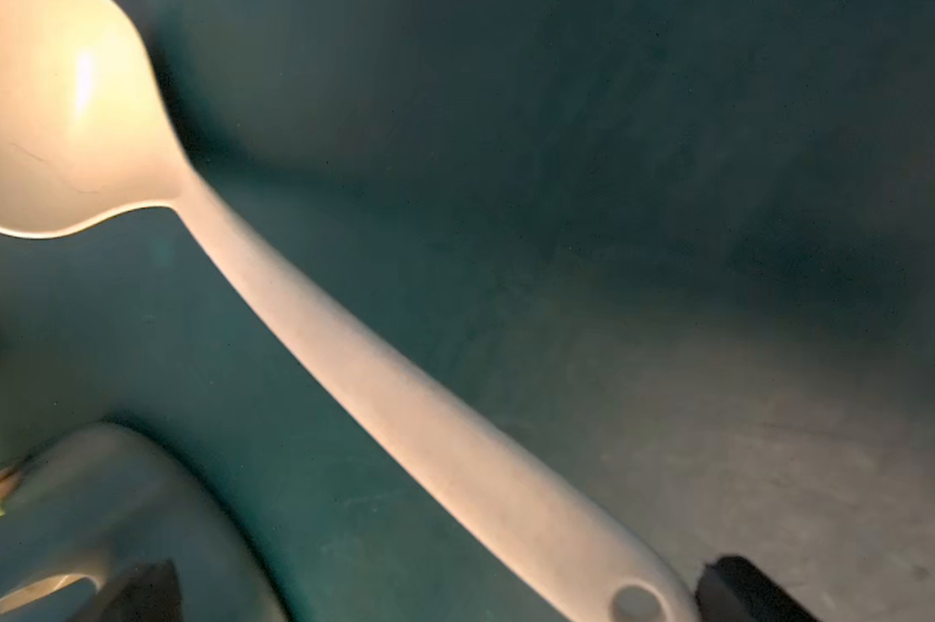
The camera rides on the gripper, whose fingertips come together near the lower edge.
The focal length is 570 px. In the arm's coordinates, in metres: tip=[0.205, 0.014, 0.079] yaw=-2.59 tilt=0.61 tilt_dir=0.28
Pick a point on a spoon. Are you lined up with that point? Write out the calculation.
Spoon: pixel (405, 433)
Spot straight below the gripper: (484, 537)
Error right in the picture ≈ -0.023 m
Error up in the picture ≈ 0.012 m
Picture right, in the arm's axes = (cos(yaw), sin(yaw)) = (cos(-2.59), sin(-2.59)) = (-0.852, -0.524)
Picture up, in the arm's axes = (-sin(yaw), cos(yaw)) = (0.524, -0.852)
Move = error right × picture right + error up × picture up = -0.023 × (-0.852, -0.524) + 0.012 × (0.524, -0.852) = (0.026, 0.002) m
Goal = tip + move = (0.205, 0.014) + (0.026, 0.002) = (0.231, 0.016) m
Length of the move = √(0.026² + 0.002²) = 0.026 m
Lined up (within 0.02 m)? 0.026 ≥ 0.02, so no
